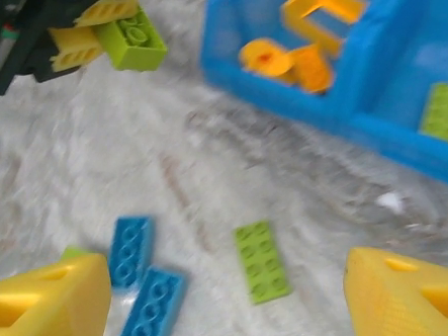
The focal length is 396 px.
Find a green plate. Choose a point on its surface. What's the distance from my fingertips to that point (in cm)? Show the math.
Where the fingertips would meet: at (226, 269), depth ≈ 9.3 cm
Green plate: at (261, 261), depth ≈ 32.5 cm
Ahead = object depth - fingertip depth = 32.5 - 9.3 = 23.2 cm
Right of the fingertips ≈ 3.2 cm
Down from the fingertips ≈ 8.1 cm
Straight-line distance = √(ahead² + right² + down²) = √(23.2² + 3.2² + 8.1²) = 24.8 cm
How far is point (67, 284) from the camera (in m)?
0.074
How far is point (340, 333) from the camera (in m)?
0.292
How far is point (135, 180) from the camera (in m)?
0.407
